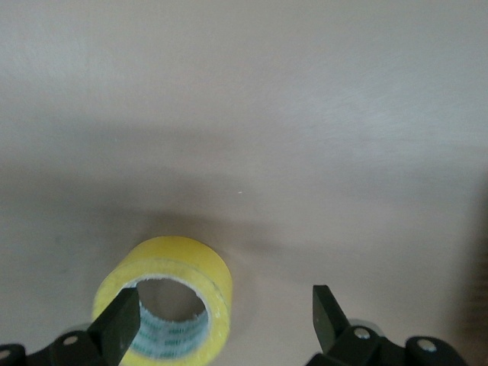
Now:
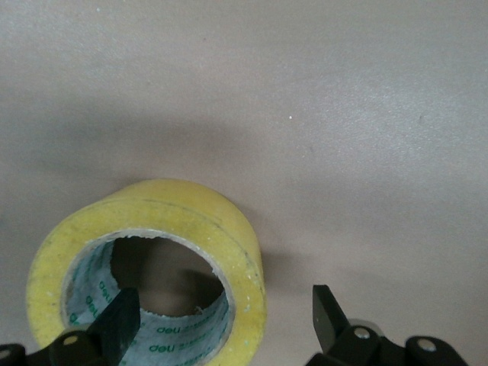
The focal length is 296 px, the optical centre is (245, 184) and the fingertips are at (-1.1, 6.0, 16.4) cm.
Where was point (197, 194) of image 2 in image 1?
[184, 249]
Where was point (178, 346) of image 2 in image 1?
[182, 340]
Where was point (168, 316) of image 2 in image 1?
[175, 321]
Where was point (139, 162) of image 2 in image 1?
[148, 227]
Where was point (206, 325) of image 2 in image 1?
[199, 326]
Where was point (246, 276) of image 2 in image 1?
[215, 296]
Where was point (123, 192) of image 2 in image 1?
[141, 252]
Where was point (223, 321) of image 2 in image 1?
[207, 323]
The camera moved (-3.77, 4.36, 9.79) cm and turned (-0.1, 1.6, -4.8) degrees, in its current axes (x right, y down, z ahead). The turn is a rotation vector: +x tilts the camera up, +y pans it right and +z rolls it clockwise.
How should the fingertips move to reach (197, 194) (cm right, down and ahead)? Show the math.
In image 1: (184, 249)
Lens distortion: small
Corrected for the turn = (184, 249) rotated by (0.1, -1.6, 4.8) degrees = (170, 243)
Disparity in y = 243 - 194 = 49 px
Pixels from centre = 243 - 184 = 59 px
Depth = (focal length * move down - pixels from centre * move ahead) / disparity = (296 * 4.36 - 59 * 9.79) / 49 = (1290.56 - 577.61) / 49 = 712.95 / 49 = 14.6 cm
Right of the camera = (x - centre x) * depth / focal length = (197 - 245) * 14.6 / 296 = -2.4 cm
Down from the camera = (y - centre y) * depth / focal length = (194 - 184) * 14.6 / 296 = 0.5 cm
From the fingertips = (right, down, depth) - fingertips = (-2.4, 0.5, 14.6) - (-1.1, 6.0, 16.4) = (-1.3, -5.5, -1.8) cm
Between the fingers? no
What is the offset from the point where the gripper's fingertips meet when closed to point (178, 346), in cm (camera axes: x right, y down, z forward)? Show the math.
In image 1: (182, 340)
Lens distortion: small
Corrected for the turn = (182, 340) rotated by (0.1, -1.6, 4.8) degrees = (160, 334)
Disparity in x = 160 - 178 = -18 px
Pixels from centre = 160 - 245 = -85 px
Depth = (focal length * move right - pixels from centre * move ahead) / disparity = (296 * (-3.77) - (-85) * 9.79) / (-18) = (-1115.92 - (-832.15)) / (-18) = -283.77 / (-18) = 15.8 cm
Right of the camera ≈ -3.7 cm
Down from the camera ≈ 8.8 cm
From the fingertips = (right, down, depth) - fingertips = (-3.7, 8.8, 15.8) - (-1.1, 6.0, 16.4) = (-2.6, 2.8, -0.6) cm
Between the fingers? no
